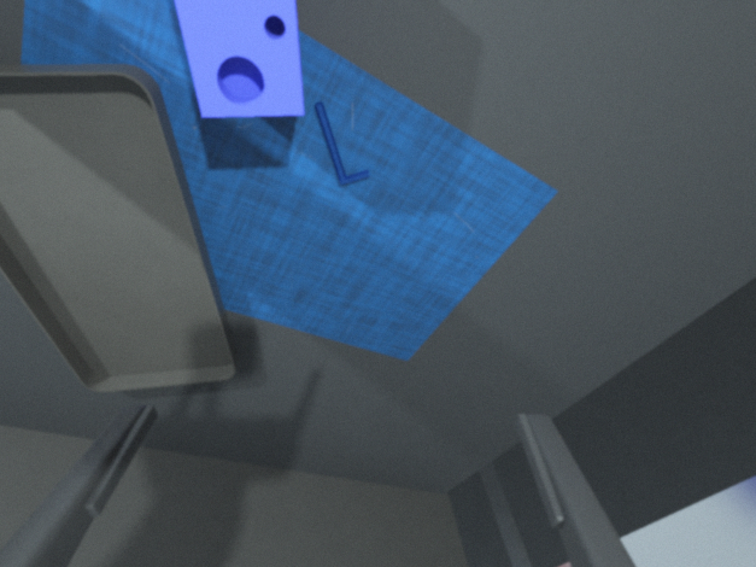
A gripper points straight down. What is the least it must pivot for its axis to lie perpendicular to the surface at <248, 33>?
0°

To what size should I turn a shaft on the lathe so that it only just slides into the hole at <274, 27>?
11 mm

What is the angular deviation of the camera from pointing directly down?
40°

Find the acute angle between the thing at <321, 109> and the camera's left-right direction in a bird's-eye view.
76°

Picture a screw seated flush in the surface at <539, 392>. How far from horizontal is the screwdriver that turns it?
90°

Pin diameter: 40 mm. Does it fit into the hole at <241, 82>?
No

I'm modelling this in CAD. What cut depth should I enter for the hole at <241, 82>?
16 mm

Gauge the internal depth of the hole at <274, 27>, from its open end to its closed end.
17 mm

